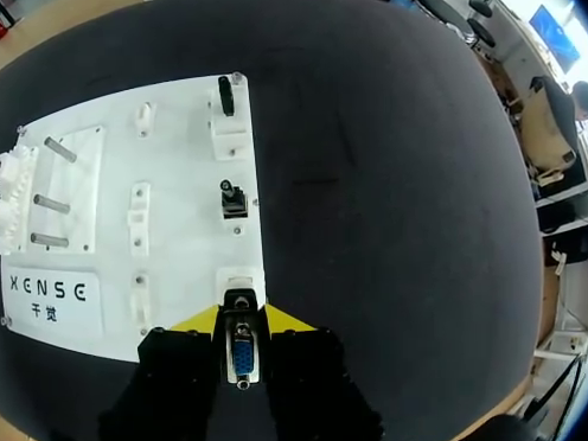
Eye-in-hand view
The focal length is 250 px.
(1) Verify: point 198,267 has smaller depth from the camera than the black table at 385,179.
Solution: Yes
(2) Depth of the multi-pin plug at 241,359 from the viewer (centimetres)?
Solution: It's roughly 9.7 cm from the lens.
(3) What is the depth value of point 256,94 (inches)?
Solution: About 8.4 in from the camera.
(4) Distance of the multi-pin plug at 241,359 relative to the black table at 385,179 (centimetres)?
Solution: I'd say 18.9 cm.
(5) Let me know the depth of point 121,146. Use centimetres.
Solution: That's 17.6 cm.
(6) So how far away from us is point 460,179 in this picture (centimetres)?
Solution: 23.7 cm.
